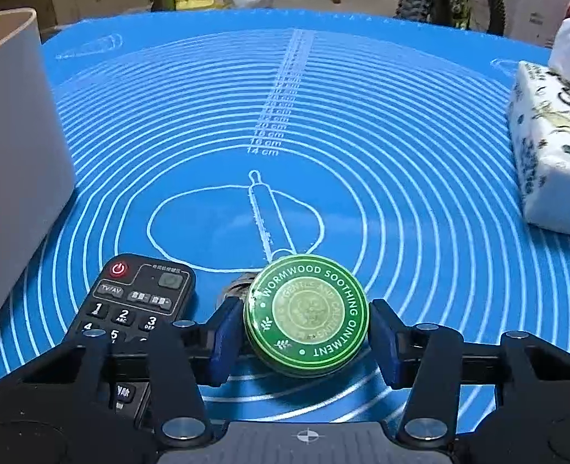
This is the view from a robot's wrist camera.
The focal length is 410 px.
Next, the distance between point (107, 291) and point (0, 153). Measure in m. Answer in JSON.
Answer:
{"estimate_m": 0.083}
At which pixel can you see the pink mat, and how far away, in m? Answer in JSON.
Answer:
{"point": null, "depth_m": null}
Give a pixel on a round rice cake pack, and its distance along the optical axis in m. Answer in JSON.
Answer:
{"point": null, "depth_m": null}
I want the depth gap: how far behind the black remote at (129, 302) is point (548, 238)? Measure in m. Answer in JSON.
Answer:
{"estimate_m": 0.034}
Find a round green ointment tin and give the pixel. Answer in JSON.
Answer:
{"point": [307, 316]}
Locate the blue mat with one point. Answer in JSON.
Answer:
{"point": [420, 136]}
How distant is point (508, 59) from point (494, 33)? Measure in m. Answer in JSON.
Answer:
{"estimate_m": 1.018}
